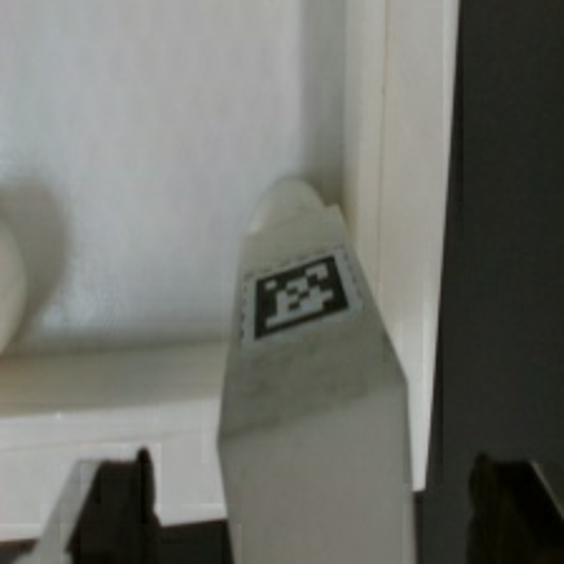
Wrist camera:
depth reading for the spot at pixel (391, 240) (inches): 4.9
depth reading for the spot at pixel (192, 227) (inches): 5.8
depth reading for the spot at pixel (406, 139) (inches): 4.7
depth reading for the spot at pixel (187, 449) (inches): 5.4
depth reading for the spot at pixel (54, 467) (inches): 5.3
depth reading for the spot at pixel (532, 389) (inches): 6.8
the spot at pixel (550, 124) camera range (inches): 6.0
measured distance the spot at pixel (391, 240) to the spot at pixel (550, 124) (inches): 3.0
